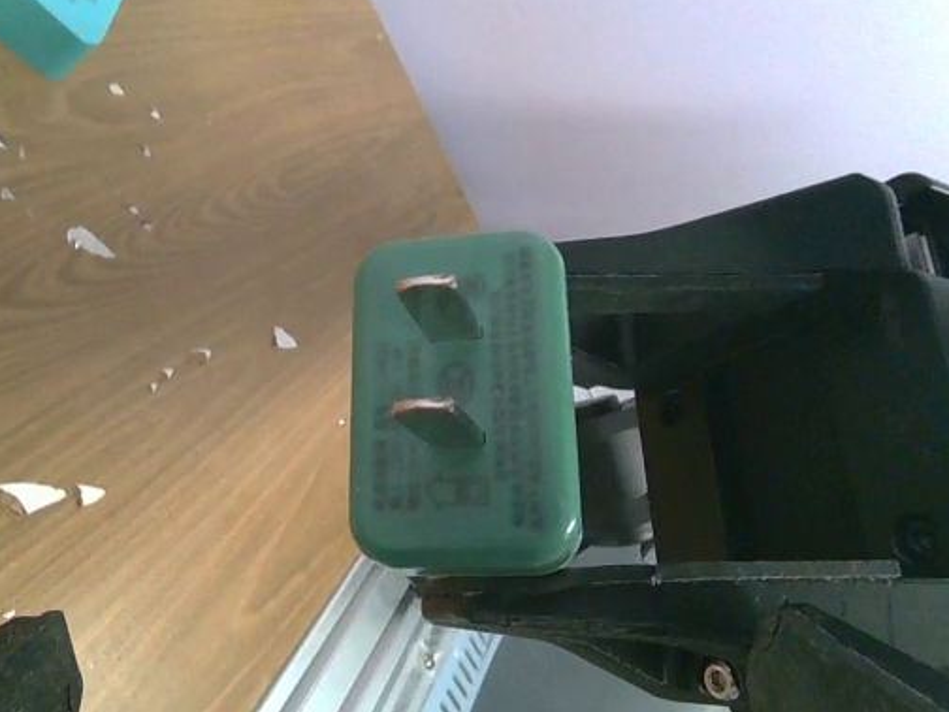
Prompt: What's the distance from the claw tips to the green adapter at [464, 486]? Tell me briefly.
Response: From the fingertips, the distance to the green adapter at [464, 486] comes to 28 millimeters.

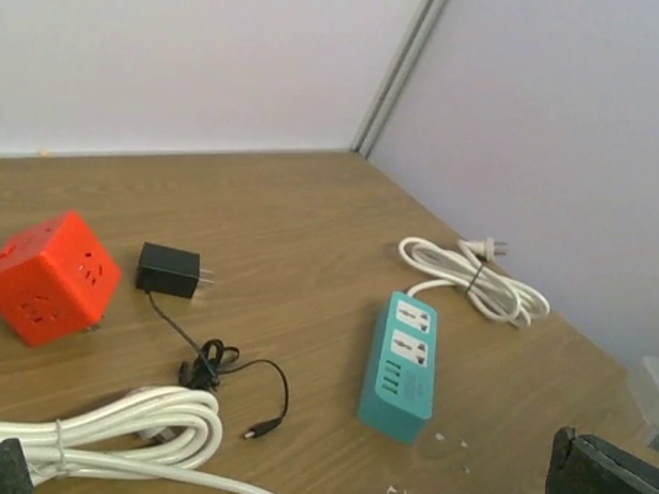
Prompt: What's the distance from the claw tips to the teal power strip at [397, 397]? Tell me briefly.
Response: From the fingertips, the distance to the teal power strip at [397, 397] comes to 360 millimeters.

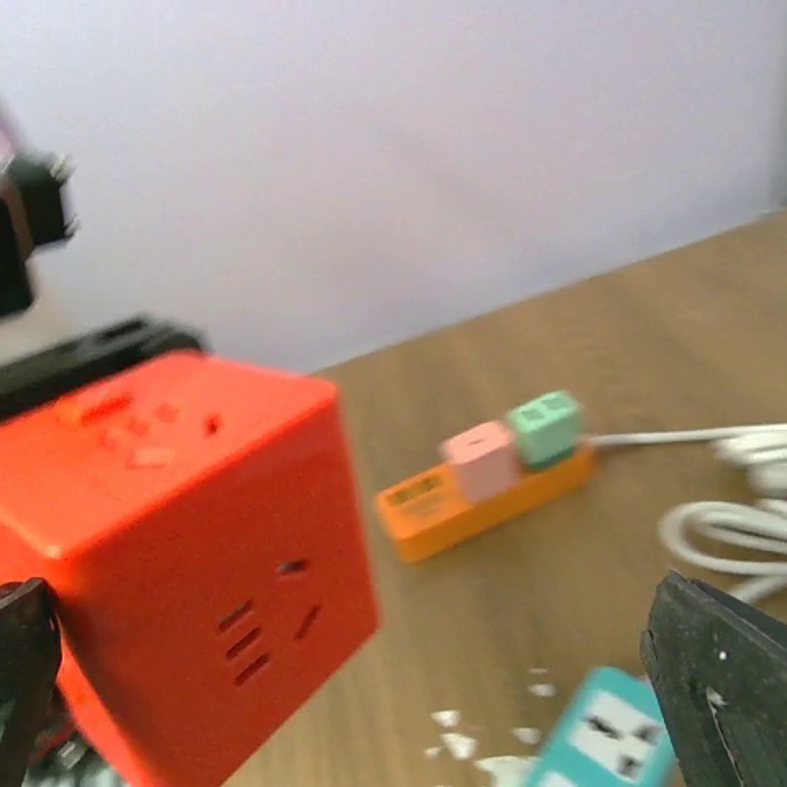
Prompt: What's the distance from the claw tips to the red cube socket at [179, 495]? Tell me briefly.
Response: From the fingertips, the distance to the red cube socket at [179, 495] comes to 32 millimeters.

